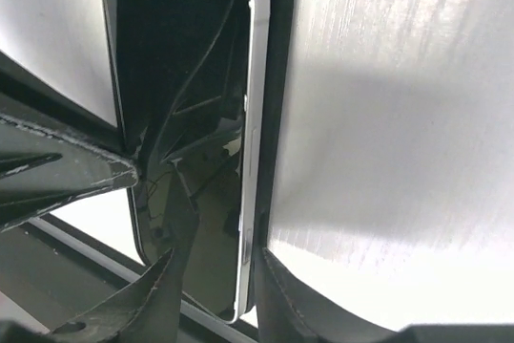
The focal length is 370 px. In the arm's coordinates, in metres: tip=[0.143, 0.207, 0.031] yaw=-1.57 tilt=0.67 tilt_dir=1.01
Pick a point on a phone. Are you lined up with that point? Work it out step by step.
Phone: pixel (187, 35)
Going straight down, the gripper lands at: (234, 239)
Error right in the picture ≈ -0.019 m
Error up in the picture ≈ 0.078 m
Picture right, in the arm's axes = (cos(yaw), sin(yaw)) = (cos(-1.57), sin(-1.57)) = (0.001, -1.000)
Picture up, in the arm's axes = (-sin(yaw), cos(yaw)) = (1.000, 0.001)
Move = error right × picture right + error up × picture up = -0.019 × (0.001, -1.000) + 0.078 × (1.000, 0.001) = (0.078, 0.019) m
Target = tip + move = (0.143, 0.207) + (0.078, 0.019) = (0.221, 0.226) m
Distance to move = √(0.078² + 0.019²) = 0.080 m
Lined up (within 0.02 m)? 0.080 ≥ 0.02, so no
